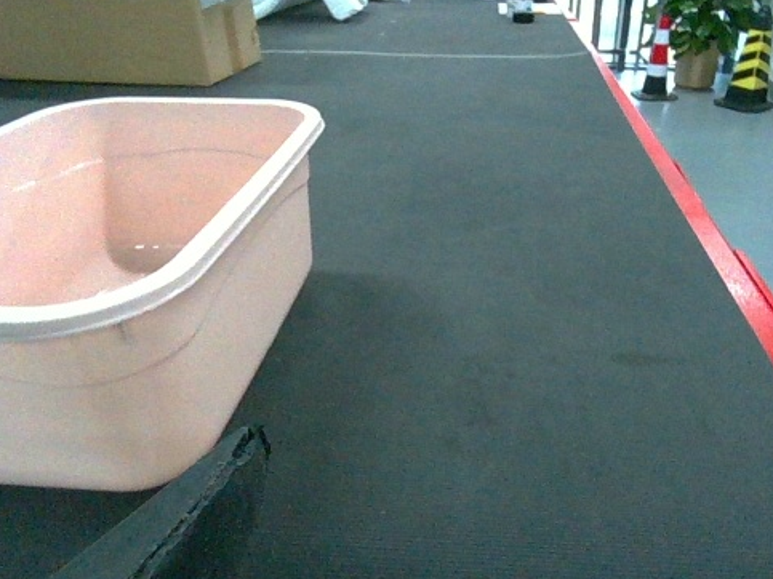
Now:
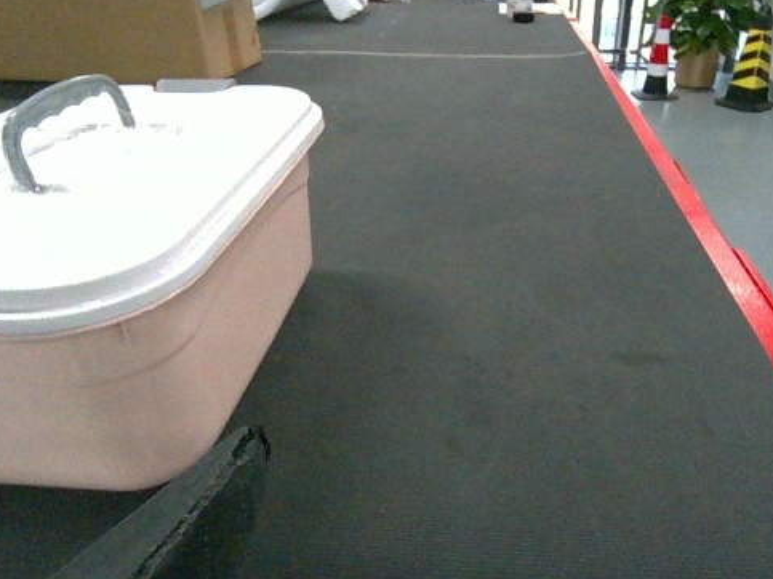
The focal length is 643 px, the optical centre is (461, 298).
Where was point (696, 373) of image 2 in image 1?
[697, 374]
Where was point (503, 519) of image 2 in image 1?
[503, 520]
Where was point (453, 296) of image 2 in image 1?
[453, 297]
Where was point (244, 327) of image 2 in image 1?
[244, 327]
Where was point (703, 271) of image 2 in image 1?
[703, 271]
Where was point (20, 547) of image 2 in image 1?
[19, 548]
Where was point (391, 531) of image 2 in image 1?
[391, 532]
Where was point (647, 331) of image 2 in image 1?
[647, 332]
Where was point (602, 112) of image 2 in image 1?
[602, 113]
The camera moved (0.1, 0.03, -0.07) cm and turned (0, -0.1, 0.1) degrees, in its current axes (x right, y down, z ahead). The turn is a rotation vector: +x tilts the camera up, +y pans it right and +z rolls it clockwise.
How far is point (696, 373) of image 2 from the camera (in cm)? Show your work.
Match in image 1: (697, 374)
Lens distortion: small
Corrected for the turn = (697, 374) rotated by (0, 0.1, -0.1) degrees = (698, 374)
Shift in x = 698 - 696 = 2 px, too small to triangulate
Estimated depth ~ 46.4 cm
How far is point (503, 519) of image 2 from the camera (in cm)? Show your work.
Match in image 1: (503, 520)
Lens distortion: small
Corrected for the turn = (503, 520) rotated by (0, 0.1, -0.1) degrees = (505, 520)
Shift in x = 505 - 503 = 2 px, too small to triangulate
Estimated depth ~ 35.5 cm
